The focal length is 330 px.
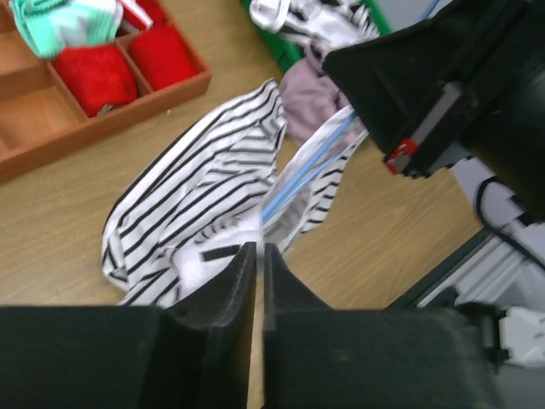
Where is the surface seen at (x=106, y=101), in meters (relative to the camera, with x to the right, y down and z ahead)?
(-0.191, -0.120, 0.373)

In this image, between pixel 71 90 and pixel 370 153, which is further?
pixel 370 153

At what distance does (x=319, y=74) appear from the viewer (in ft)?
1.634

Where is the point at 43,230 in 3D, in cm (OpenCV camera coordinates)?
(-26.1, 2.5, 37.3)

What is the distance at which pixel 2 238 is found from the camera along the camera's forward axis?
35.6cm

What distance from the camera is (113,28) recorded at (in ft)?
1.335

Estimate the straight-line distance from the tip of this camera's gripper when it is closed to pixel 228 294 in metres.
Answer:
0.060

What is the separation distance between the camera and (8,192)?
0.369 meters

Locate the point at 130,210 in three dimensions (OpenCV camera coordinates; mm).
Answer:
(-171, 2, 395)

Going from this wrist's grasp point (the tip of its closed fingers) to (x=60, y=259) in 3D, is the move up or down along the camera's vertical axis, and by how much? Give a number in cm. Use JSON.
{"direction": "down", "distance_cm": 3.9}

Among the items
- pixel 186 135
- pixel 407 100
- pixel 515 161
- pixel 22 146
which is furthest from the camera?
pixel 186 135

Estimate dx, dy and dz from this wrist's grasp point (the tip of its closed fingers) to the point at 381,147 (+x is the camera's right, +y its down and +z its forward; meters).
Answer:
(0.063, -0.051, 0.025)

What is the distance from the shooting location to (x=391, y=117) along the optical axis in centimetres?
17.6

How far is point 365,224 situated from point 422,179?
177mm

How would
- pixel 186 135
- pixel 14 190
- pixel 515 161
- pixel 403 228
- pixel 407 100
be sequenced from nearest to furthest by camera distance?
1. pixel 515 161
2. pixel 407 100
3. pixel 14 190
4. pixel 186 135
5. pixel 403 228

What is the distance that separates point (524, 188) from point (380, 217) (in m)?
0.449

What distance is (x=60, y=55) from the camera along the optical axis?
0.372 m

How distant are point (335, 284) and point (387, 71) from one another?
0.379m

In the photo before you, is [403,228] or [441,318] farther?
[403,228]

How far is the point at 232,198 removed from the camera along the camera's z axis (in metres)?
0.423

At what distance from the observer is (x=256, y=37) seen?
0.569m

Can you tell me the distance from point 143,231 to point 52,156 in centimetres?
13.6

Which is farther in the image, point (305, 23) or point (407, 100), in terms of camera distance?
point (305, 23)

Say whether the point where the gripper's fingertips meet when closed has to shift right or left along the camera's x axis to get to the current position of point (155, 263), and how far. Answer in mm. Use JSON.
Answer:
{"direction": "left", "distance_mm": 131}

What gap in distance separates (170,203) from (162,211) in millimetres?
15

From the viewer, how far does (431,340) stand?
3.1 cm

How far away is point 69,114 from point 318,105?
1.099ft
